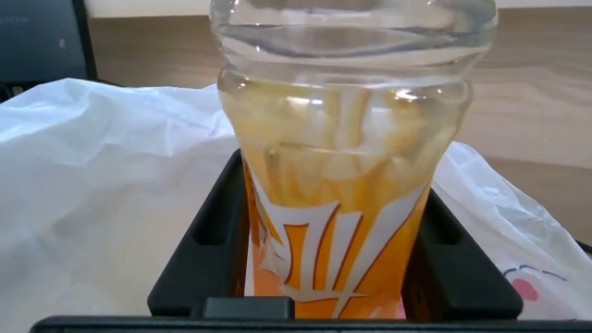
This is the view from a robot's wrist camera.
[request] Find the depth of pixel column 558, row 85. Report lengths in millimetres.
[reply] 296
[request] Of the two, pixel column 486, row 174 and pixel column 114, row 30, which one is farther back?
[reply] pixel column 114, row 30
[request] closer one? pixel column 25, row 238 / pixel column 129, row 207
[reply] pixel column 25, row 238
[request] Depth reading at pixel column 229, row 264? Report lengths in millimetres.
[reply] 75
[request] Straight-line distance, pixel column 129, row 207 to pixel column 70, row 255? Report lengths in millimetres.
[reply] 30
[request] How far from the camera would you say pixel column 70, row 255 is? Report lengths in millimetres.
[reply] 135
[request] How far does pixel column 114, row 30 sit from pixel column 558, row 85? Report lengths in millimetres.
[reply] 537
